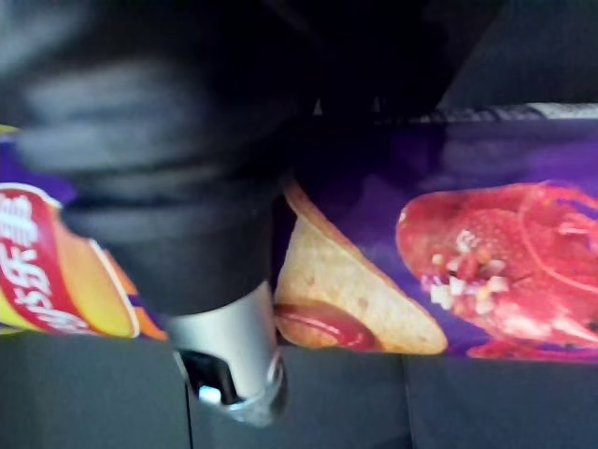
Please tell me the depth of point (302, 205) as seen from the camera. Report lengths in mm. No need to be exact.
77

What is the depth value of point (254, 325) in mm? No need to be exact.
68

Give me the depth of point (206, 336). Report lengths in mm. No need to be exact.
65

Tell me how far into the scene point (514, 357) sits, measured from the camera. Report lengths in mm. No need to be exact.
80

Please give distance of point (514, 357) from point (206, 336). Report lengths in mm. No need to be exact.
85

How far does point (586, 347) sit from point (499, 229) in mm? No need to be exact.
41

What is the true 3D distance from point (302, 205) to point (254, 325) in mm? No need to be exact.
33

